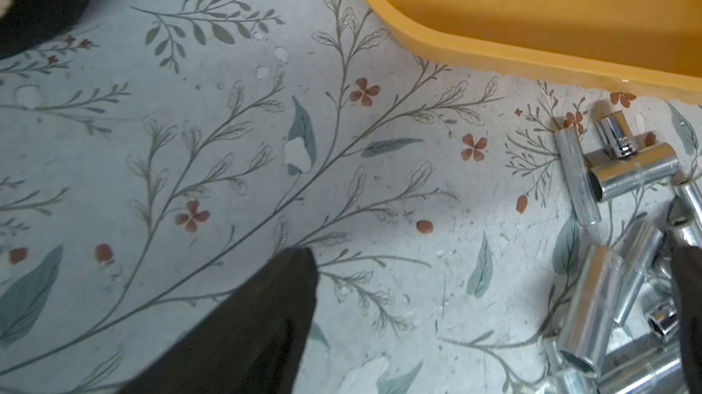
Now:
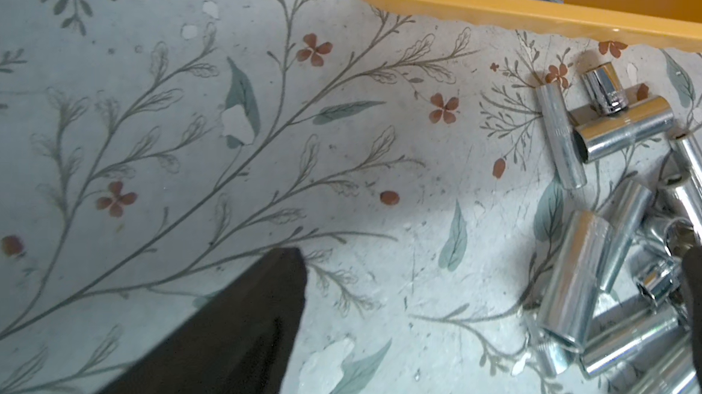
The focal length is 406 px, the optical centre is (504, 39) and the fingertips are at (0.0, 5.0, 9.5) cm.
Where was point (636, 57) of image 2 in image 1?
[644, 107]
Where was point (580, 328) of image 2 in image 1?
[599, 354]
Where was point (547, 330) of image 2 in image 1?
[567, 353]
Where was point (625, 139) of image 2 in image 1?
[635, 181]
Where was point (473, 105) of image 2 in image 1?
[499, 145]
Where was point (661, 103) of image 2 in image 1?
[668, 149]
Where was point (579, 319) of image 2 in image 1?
[598, 345]
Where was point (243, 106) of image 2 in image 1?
[303, 139]
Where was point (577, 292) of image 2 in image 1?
[595, 318]
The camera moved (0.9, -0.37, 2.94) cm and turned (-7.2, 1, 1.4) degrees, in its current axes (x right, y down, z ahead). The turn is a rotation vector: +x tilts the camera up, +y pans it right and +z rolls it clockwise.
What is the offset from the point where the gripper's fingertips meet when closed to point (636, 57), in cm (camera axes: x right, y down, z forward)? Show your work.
In image 1: (644, 107)
Lens distortion: small
Without the rotation = (644, 107) rotated by (7.2, -1, -1.4) degrees = (635, 52)
Parallax in y = 52 - 57 = -5 px, too small to triangulate
Estimated depth ≈ 20.8 cm
Right of the camera = (x - centre x) × depth / focal length = (636 - 504) × 20.8 / 406 = 6.8 cm
Down from the camera = (y - centre y) × depth / focal length = (57 - 39) × 20.8 / 406 = 0.9 cm
From the fingertips = (right, down, depth) - fingertips = (6.8, 0.9, 20.8) - (0.0, 5.0, 9.5) = (6.8, -4.1, 11.3) cm
Between the fingers? no
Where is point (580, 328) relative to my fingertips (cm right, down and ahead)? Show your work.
In image 1: (599, 354)
Lens distortion: small
Without the rotation = (599, 354) rotated by (7.2, -1, -1.4) degrees = (591, 276)
Parallax in y = 276 - 328 = -52 px
Pixels from centre = 276 - 39 = 237 px
Depth = (focal length × move down - pixels from centre × move ahead) / parallax = (406 × (-0.37) - 237 × 2.94) / (-52) = (-150.22 - 696.78) / (-52) = -847 / (-52) = 16.3 cm
Right of the camera ≈ 3.1 cm
Down from the camera ≈ 10.9 cm
From the fingertips = (right, down, depth) - fingertips = (3.1, 10.9, 16.3) - (0.0, 5.0, 9.5) = (3.1, 5.9, 6.8) cm
Between the fingers? no
